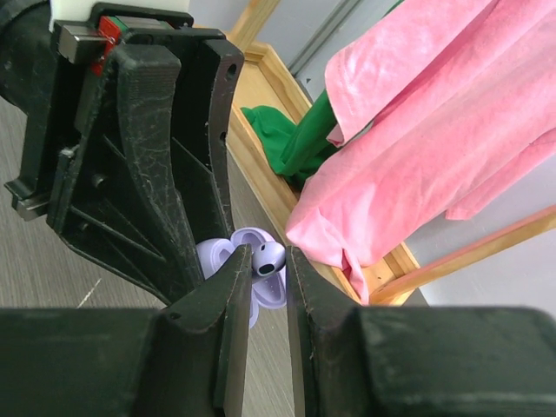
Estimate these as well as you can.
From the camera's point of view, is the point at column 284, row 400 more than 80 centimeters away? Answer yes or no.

No.

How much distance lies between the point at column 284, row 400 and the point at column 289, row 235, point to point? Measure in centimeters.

18.8

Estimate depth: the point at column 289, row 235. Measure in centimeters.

43.2

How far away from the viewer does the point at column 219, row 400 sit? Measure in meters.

0.068

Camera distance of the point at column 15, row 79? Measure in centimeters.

13.6

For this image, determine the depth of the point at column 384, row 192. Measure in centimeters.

51.6

